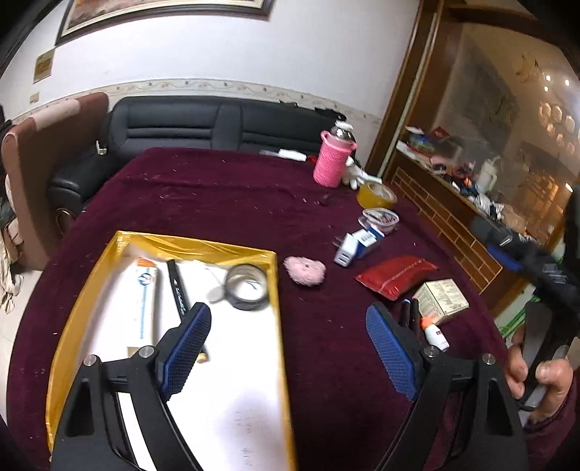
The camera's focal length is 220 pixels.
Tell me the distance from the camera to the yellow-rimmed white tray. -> 6.3 in
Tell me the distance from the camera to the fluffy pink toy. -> 11.7 in
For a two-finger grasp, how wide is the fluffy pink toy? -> 1.4 in
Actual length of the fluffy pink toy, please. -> 2.2 in
